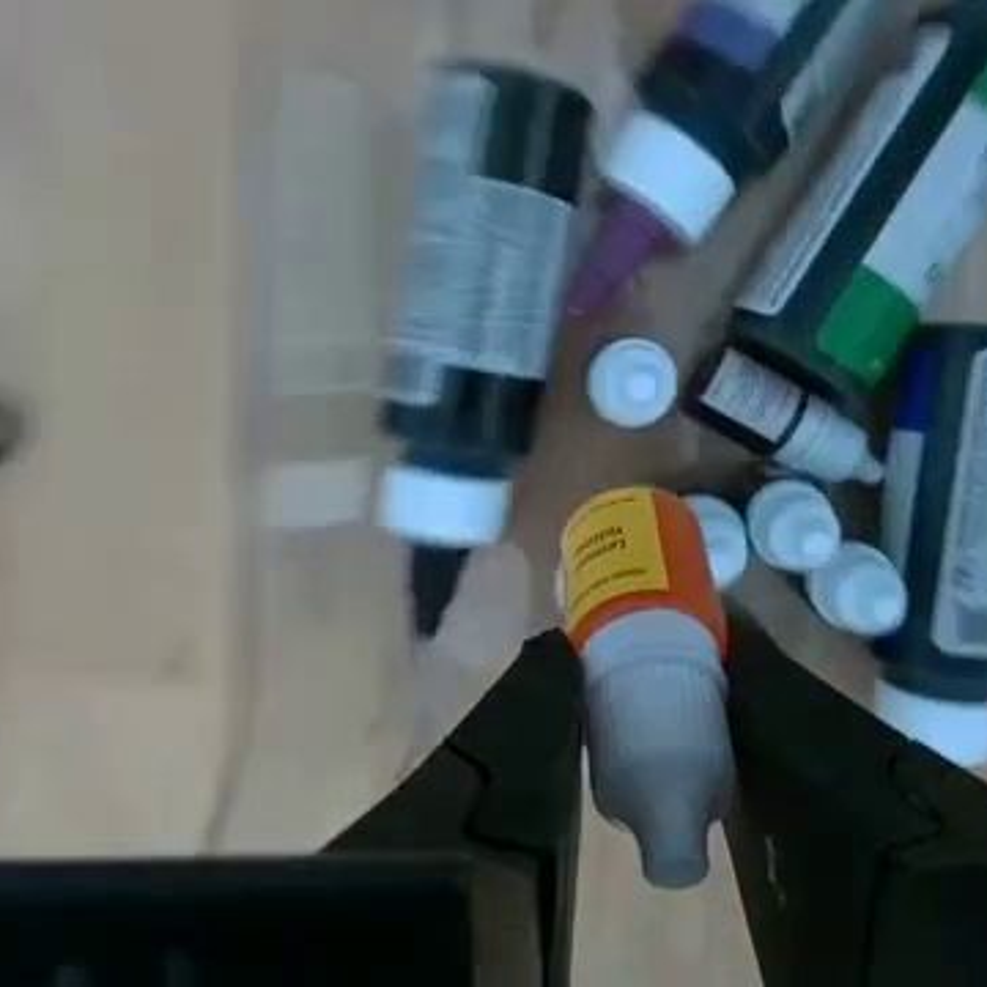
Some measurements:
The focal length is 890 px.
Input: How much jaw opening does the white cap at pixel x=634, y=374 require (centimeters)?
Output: 1.8 cm
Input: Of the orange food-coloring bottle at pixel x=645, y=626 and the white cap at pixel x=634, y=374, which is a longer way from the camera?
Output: the white cap
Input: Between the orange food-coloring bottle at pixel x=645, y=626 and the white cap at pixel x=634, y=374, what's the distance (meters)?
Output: 0.091 m
